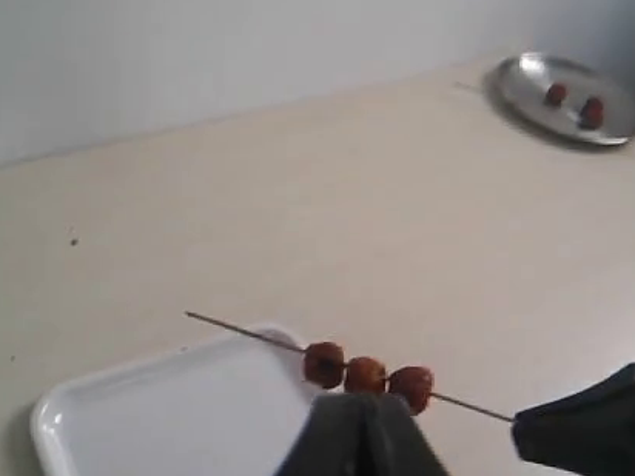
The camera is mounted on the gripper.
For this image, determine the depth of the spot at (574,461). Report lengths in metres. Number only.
0.368
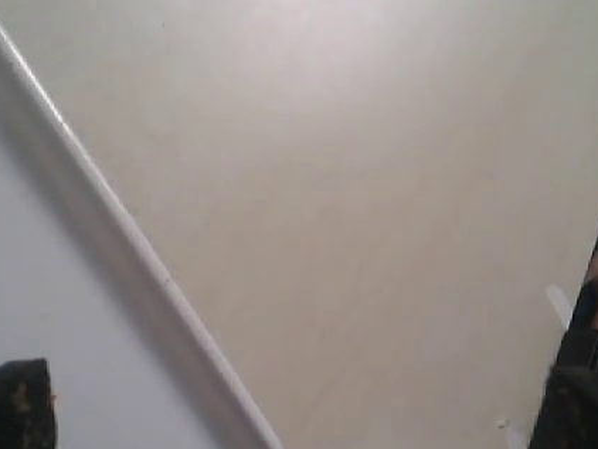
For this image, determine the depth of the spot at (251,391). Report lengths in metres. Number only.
0.300
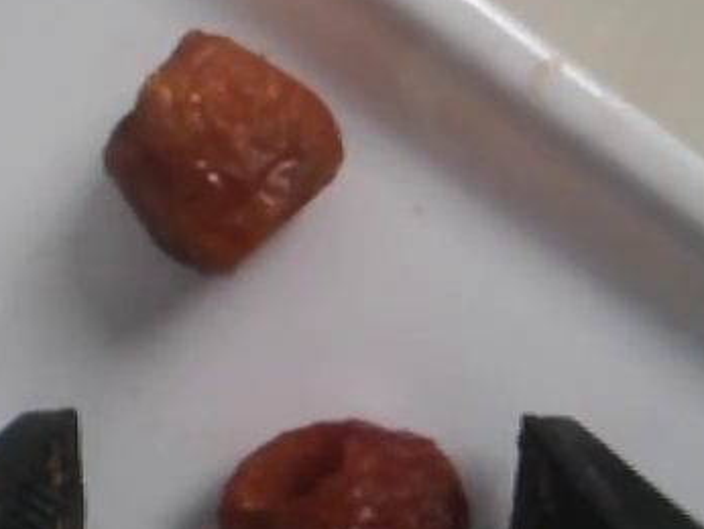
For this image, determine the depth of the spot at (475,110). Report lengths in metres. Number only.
0.123
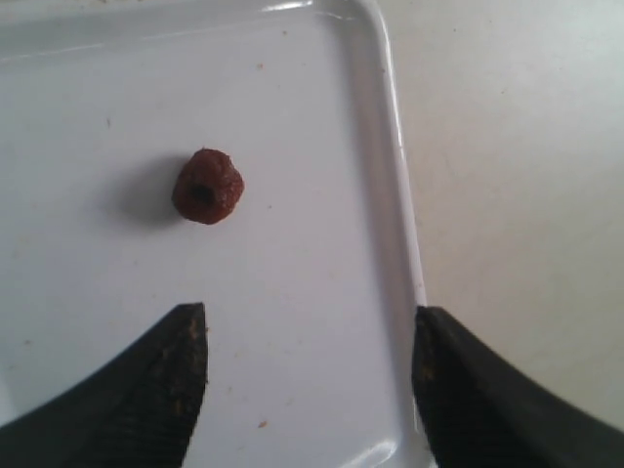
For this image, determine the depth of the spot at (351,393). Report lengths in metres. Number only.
0.243
